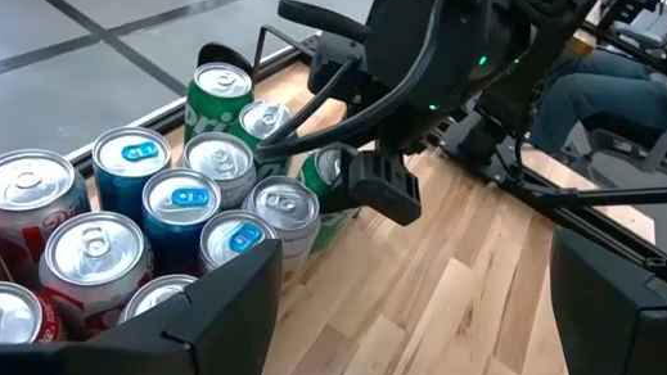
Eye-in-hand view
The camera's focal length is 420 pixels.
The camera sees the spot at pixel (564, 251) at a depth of four inches.
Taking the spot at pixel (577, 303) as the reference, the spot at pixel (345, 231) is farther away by eighteen inches.
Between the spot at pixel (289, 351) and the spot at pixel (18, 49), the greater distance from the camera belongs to the spot at pixel (18, 49).
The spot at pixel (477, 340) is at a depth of nineteen inches.
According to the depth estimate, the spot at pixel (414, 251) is twenty-two inches from the camera.
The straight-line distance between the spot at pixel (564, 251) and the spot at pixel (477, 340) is eighteen inches.
